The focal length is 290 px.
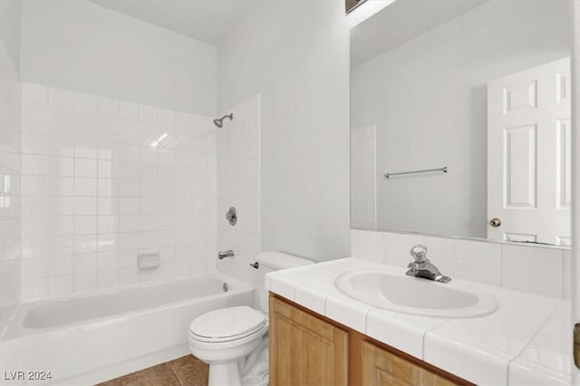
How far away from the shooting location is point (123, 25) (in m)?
2.42

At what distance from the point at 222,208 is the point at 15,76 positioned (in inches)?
67.0

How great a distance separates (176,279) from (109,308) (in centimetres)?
54

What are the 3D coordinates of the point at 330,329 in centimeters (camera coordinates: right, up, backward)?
(12, -40, -87)

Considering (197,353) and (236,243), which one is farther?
(236,243)

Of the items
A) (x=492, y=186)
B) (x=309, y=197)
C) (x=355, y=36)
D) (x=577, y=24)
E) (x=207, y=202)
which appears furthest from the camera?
(x=207, y=202)

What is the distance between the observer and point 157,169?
2576 mm

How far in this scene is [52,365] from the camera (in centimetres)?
159

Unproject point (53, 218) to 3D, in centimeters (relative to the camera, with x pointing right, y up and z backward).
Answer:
(-171, -19, -212)

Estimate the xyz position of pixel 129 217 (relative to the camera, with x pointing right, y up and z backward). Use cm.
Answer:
(-133, -21, -243)

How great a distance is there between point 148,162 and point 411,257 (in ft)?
7.34

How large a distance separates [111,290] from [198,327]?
4.01ft

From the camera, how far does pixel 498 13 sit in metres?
0.99

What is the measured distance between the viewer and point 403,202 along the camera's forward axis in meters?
1.29

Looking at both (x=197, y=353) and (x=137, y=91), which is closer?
(x=197, y=353)

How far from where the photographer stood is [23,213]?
201 centimetres

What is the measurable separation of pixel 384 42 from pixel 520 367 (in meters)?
1.32

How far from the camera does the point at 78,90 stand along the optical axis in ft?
7.35

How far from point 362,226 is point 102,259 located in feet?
6.73

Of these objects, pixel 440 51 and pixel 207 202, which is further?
pixel 207 202

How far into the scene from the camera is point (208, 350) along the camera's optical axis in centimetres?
143

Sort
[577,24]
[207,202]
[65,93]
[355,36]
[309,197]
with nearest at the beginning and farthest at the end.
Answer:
[577,24] → [355,36] → [309,197] → [65,93] → [207,202]

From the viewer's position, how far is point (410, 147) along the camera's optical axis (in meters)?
1.28
